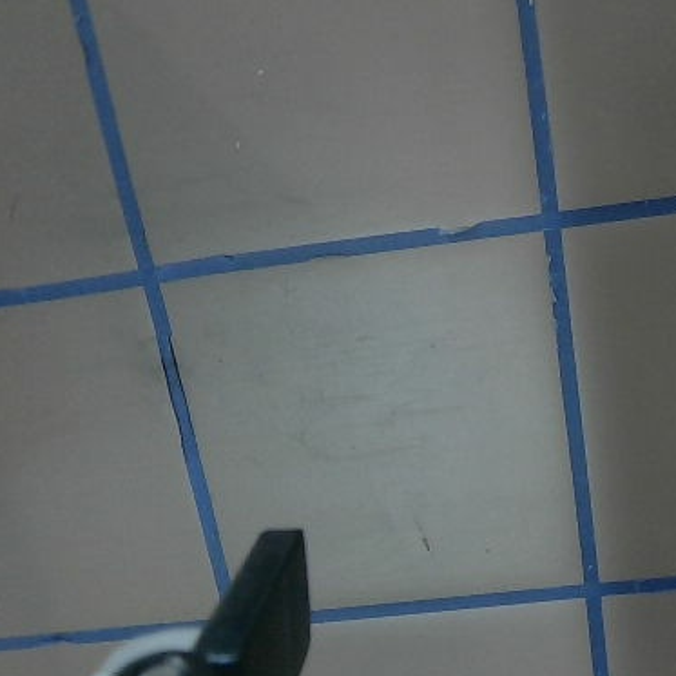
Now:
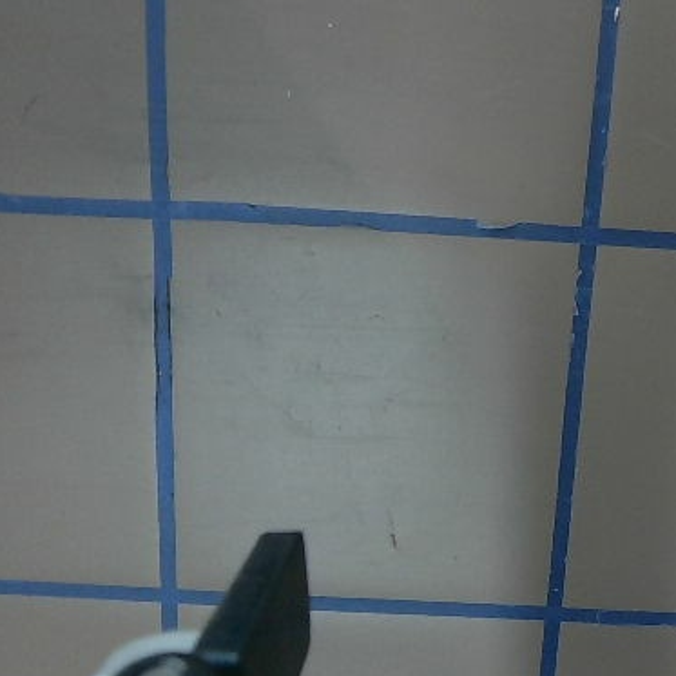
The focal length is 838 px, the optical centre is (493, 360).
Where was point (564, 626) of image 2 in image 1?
[605, 600]
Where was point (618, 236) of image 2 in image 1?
[580, 216]
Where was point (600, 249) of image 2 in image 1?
[565, 232]
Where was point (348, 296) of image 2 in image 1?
[334, 323]
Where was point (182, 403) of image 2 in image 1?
[206, 449]
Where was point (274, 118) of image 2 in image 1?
[231, 170]
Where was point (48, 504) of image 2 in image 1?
[110, 559]
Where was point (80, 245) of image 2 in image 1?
[86, 322]
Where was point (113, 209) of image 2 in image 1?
[107, 284]
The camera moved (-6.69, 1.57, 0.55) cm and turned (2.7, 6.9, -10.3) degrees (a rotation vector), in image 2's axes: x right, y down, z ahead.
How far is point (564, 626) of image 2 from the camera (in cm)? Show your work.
Match in image 1: (605, 600)
Lens distortion: small
Corrected for the turn = (605, 600) rotated by (-2.7, -6.9, 10.3) degrees = (456, 649)
Disparity in x = 456 - 564 = -108 px
Pixels from centre = 456 - 493 = -37 px
Depth = (focal length · move right - pixels from centre · move ahead) / disparity = (838 · (-6.69) - (-37) · 0.55) / (-108) = (-5606.22 - (-20.35)) / (-108) = -5585.87 / (-108) = 51.7 cm
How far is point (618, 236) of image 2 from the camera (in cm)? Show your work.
Match in image 1: (580, 216)
Lens distortion: small
Corrected for the turn = (580, 216) rotated by (-2.7, -6.9, 10.3) degrees = (500, 266)
Disparity in x = 500 - 618 = -118 px
Pixels from centre = 500 - 493 = 7 px
Depth = (focal length · move right - pixels from centre · move ahead) / disparity = (838 · (-6.69) - 7 · 0.55) / (-118) = (-5606.22 - 3.85) / (-118) = -5610.07 / (-118) = 47.5 cm
